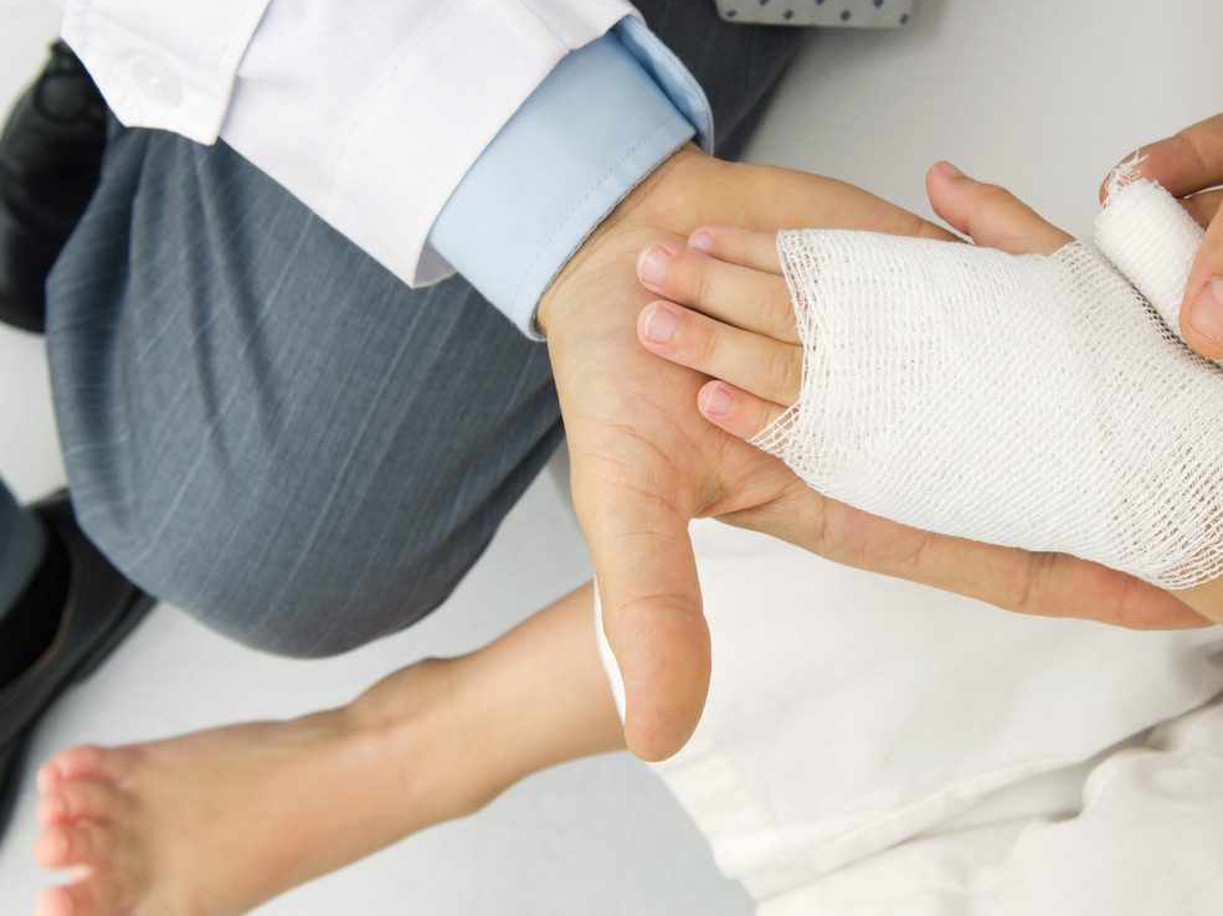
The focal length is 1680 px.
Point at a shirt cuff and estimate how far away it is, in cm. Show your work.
Location: (568, 164)
Endpoints: (466, 279), (666, 47)
Size in pixels = sqrt((666 - 466)^2 + (279 - 47)^2) = 306 px
True size: about 8.5 cm
Depth = focal length * true size / size in pixels = 1680 * 8.5 / 306 = 46.7 cm
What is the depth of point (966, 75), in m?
0.56
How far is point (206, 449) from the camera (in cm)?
54.0
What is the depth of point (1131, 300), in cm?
44.9
